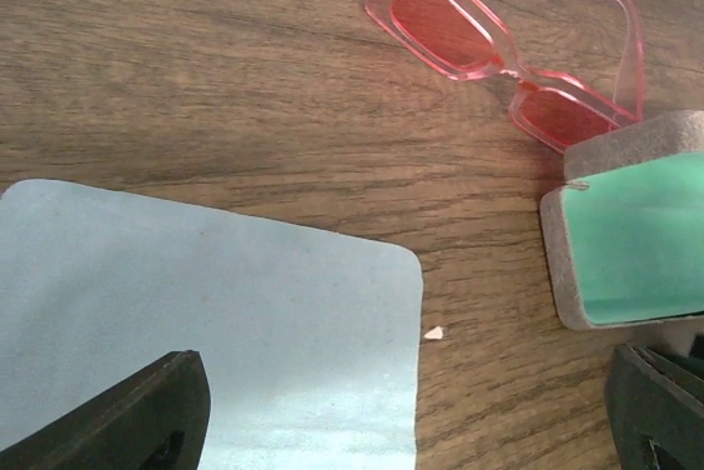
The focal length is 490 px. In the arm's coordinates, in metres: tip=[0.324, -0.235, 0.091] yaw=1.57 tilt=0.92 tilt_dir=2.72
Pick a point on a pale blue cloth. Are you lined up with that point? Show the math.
Pale blue cloth: at (301, 316)
Where the gripper would land if it went straight down: (291, 383)
Offset right in the picture ≈ 0.002 m
Offset up in the picture ≈ 0.022 m
Picture right, in the arm's axes = (cos(yaw), sin(yaw)) = (cos(1.57), sin(1.57)) = (0.001, 1.000)
Picture up, in the arm's axes = (-sin(yaw), cos(yaw)) = (-1.000, 0.001)
Move = offset right × picture right + offset up × picture up = 0.002 × (0.001, 1.000) + 0.022 × (-1.000, 0.001) = (-0.022, 0.002) m
Goal = tip + move = (0.324, -0.235) + (-0.022, 0.002) = (0.302, -0.233) m
Length of the move = √((-0.022)² + 0.002²) = 0.022 m
Lined up (within 0.02 m)? 0.022 ≥ 0.02, so no
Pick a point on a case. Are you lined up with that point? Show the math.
Case: at (650, 238)
Where the gripper would land if it went straight down: (291, 383)
Offset right in the picture ≈ 0.198 m
Offset up in the picture ≈ 0.077 m
Picture right, in the arm's axes = (cos(yaw), sin(yaw)) = (cos(1.57), sin(1.57)) = (0.001, 1.000)
Picture up, in the arm's axes = (-sin(yaw), cos(yaw)) = (-1.000, 0.001)
Move = offset right × picture right + offset up × picture up = 0.198 × (0.001, 1.000) + 0.077 × (-1.000, 0.001) = (-0.077, 0.198) m
Goal = tip + move = (0.324, -0.235) + (-0.077, 0.198) = (0.247, -0.037) m
Length of the move = √((-0.077)² + 0.198²) = 0.212 m
Lined up (within 0.02 m)? 0.212 ≥ 0.02, so no
